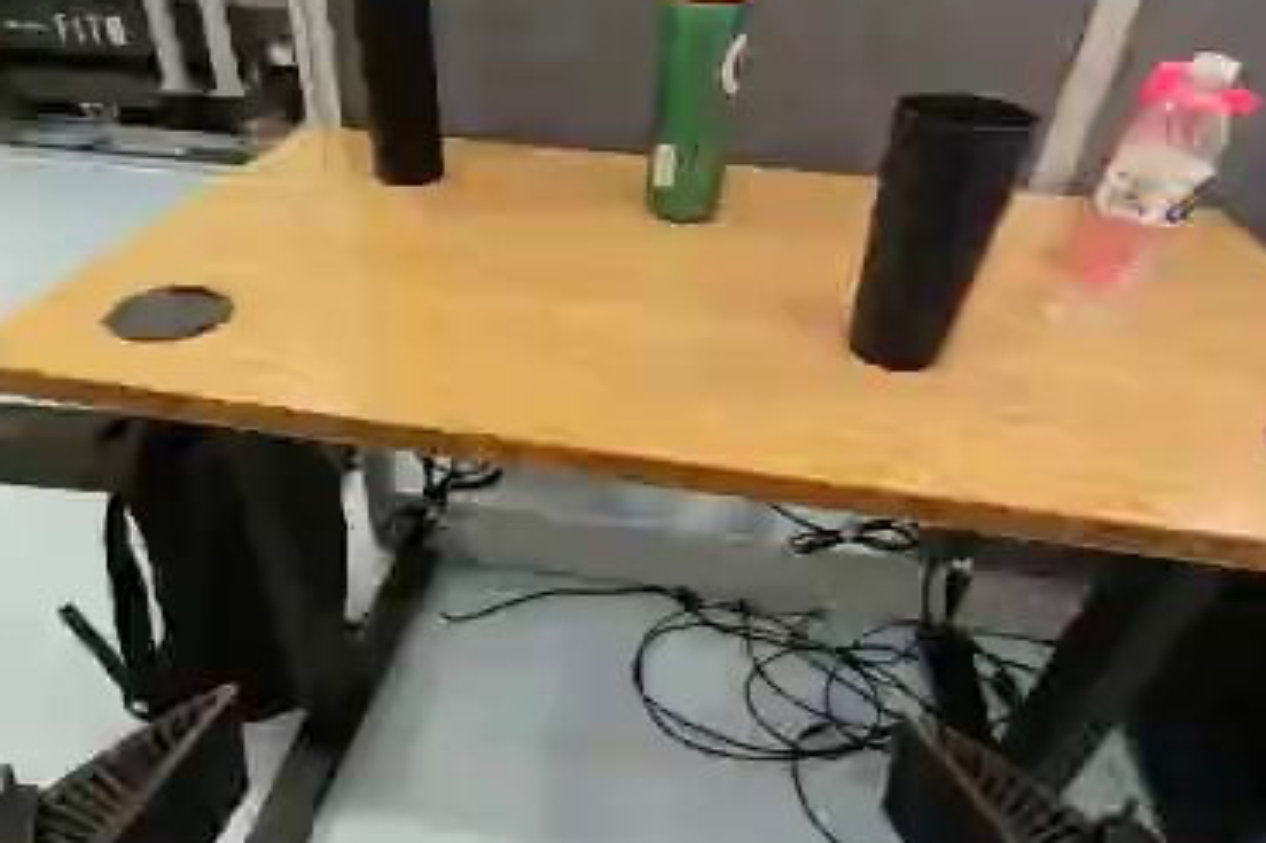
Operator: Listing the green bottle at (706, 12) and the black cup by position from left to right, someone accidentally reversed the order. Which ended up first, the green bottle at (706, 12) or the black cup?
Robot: The black cup
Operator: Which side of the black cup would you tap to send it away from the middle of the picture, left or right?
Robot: Left
